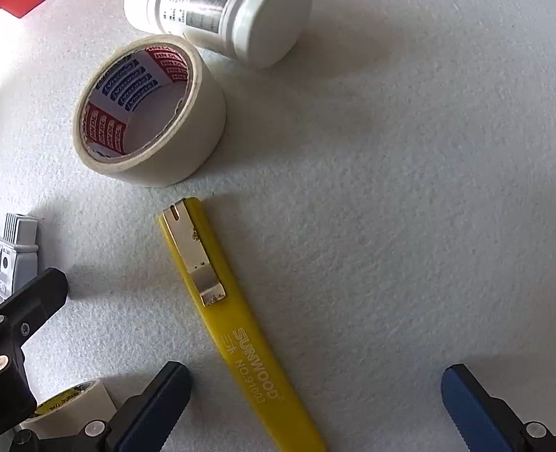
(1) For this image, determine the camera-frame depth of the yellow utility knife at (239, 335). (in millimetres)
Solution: roughly 95 millimetres
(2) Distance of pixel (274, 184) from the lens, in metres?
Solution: roughly 0.105 metres
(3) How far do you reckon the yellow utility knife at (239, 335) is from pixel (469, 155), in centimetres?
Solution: roughly 10.9 centimetres
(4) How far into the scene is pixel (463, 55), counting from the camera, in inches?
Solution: roughly 4.0 inches
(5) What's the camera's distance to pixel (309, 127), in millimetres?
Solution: roughly 106 millimetres
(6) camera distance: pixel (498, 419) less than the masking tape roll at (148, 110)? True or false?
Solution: true
